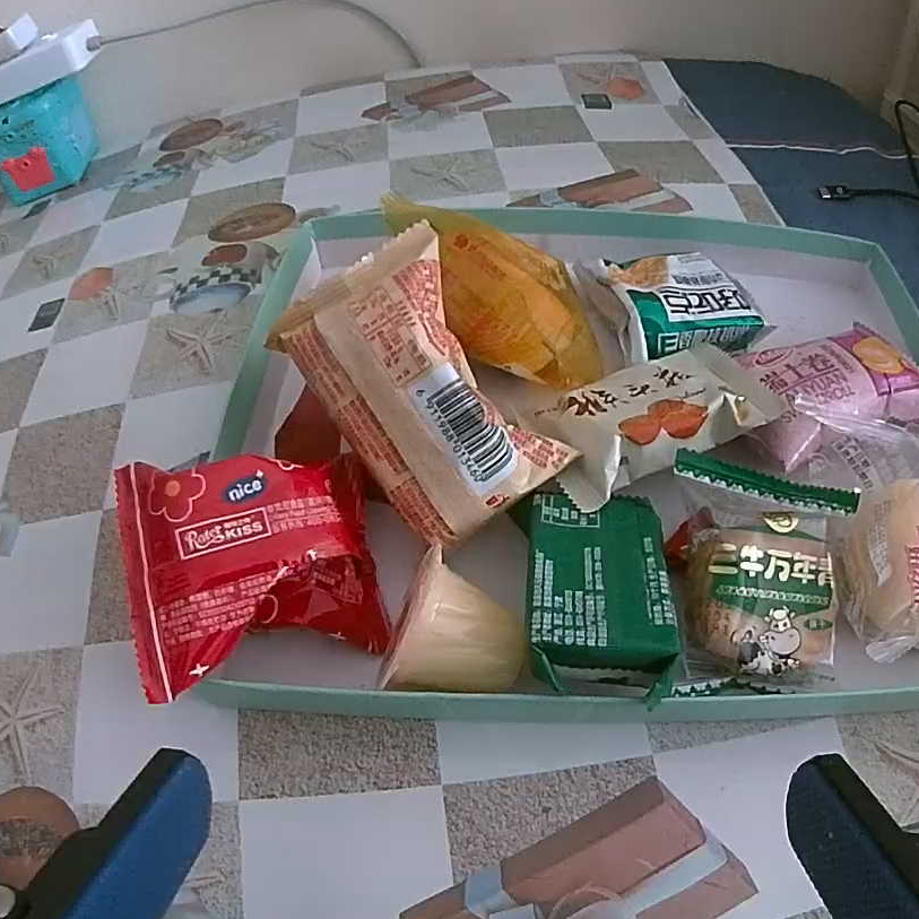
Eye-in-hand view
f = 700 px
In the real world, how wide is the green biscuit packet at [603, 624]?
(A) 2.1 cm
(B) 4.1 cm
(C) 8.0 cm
(B) 4.1 cm

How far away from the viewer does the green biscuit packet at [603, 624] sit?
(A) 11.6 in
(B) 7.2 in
(B) 7.2 in

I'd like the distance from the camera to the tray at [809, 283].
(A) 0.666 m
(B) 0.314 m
(B) 0.314 m

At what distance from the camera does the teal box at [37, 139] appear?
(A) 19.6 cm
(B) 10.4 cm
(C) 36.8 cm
(C) 36.8 cm

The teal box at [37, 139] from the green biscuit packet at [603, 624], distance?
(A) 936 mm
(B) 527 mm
(B) 527 mm

